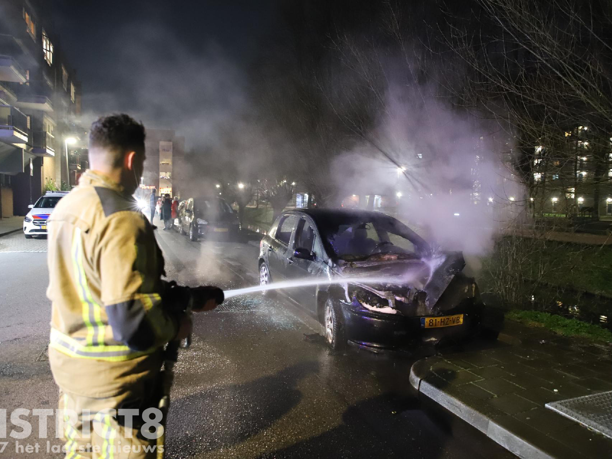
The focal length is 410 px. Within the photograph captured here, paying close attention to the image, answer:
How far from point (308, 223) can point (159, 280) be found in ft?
14.1

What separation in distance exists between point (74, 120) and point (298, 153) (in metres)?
37.8

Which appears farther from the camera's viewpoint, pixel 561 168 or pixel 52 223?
pixel 561 168

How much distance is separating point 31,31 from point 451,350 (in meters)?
30.5

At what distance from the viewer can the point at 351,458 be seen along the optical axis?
8.89ft

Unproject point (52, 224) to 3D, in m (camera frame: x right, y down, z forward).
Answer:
(-0.96, -0.02, 1.57)

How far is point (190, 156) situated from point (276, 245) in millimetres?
31880

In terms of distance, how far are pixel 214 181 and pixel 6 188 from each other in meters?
13.6

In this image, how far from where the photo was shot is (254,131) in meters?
16.5

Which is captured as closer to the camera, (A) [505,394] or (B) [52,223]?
(B) [52,223]

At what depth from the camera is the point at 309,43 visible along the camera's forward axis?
38.1 feet

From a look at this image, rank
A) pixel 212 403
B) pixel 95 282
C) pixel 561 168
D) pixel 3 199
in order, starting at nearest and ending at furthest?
pixel 95 282
pixel 212 403
pixel 561 168
pixel 3 199

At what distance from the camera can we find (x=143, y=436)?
5.19 ft

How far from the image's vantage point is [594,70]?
4290 millimetres

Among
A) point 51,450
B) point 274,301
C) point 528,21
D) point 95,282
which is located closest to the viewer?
point 95,282

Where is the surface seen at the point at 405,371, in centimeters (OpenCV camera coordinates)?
(101, 144, 422)

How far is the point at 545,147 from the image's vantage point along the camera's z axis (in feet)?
16.6

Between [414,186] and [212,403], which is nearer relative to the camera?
[212,403]

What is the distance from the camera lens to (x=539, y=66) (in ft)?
16.5

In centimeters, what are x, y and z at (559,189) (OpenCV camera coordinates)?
(334, -53, 549)

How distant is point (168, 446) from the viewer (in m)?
2.78

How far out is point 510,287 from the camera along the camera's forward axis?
21.0 ft

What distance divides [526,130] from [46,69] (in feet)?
110
